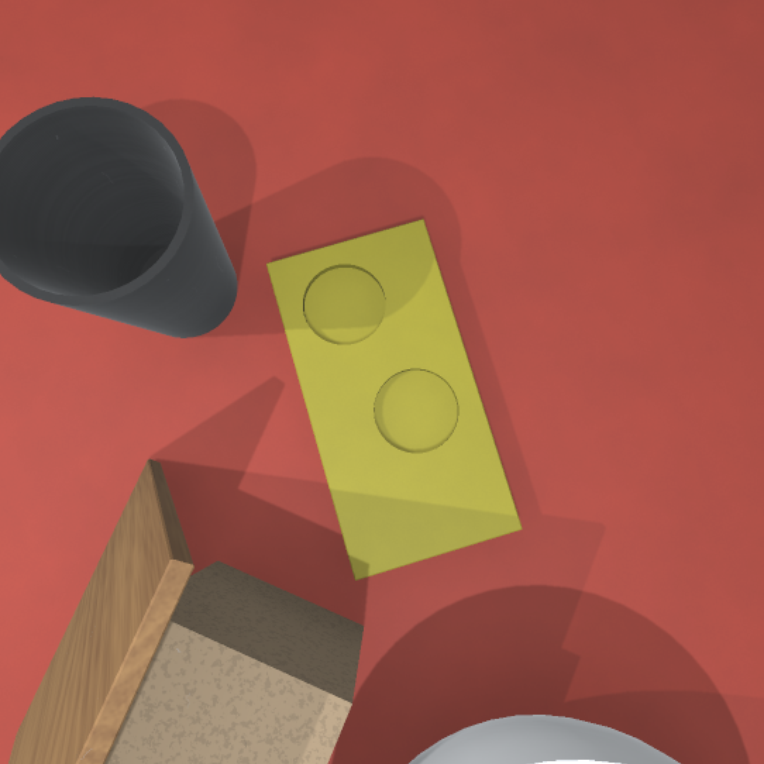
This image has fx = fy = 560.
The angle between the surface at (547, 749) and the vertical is 1 degree.
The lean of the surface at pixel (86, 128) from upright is 7 degrees.
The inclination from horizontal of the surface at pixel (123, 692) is 28 degrees.
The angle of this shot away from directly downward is 8 degrees.
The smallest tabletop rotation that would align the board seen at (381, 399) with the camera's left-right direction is 74 degrees.
